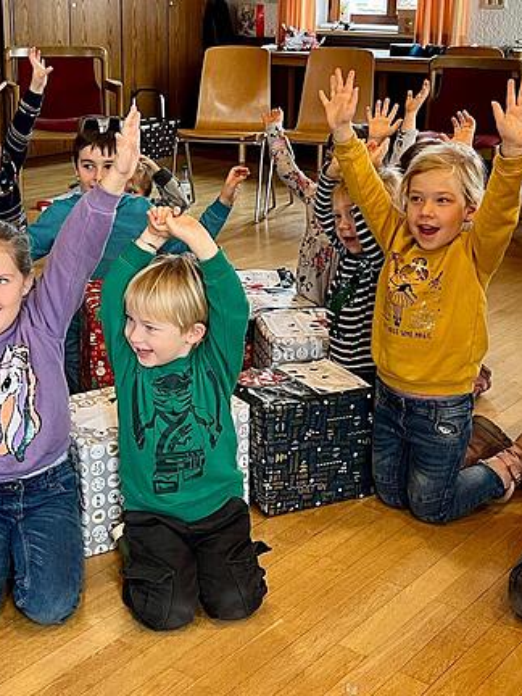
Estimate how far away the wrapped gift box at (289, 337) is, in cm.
314.3
